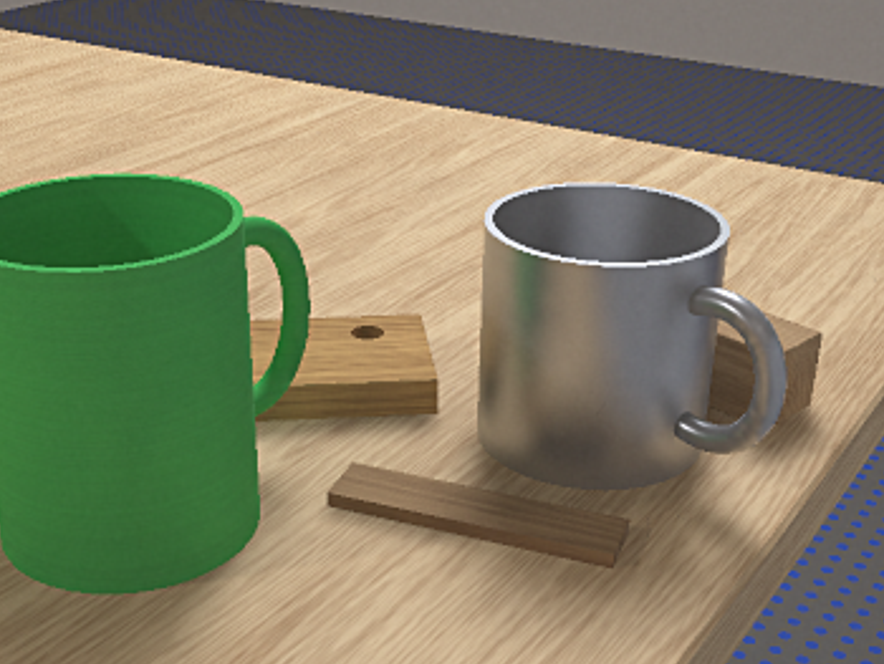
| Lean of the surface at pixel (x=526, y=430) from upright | 0 degrees |
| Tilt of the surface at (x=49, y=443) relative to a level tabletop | 90 degrees |
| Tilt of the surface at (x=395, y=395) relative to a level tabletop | 88 degrees |
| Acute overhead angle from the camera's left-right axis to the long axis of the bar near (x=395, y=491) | 20 degrees |
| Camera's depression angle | 25 degrees |
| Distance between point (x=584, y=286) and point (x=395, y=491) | 9 centimetres |
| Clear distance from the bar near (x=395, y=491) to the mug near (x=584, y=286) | 2 centimetres |
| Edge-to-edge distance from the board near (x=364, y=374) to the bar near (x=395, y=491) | 4 centimetres |
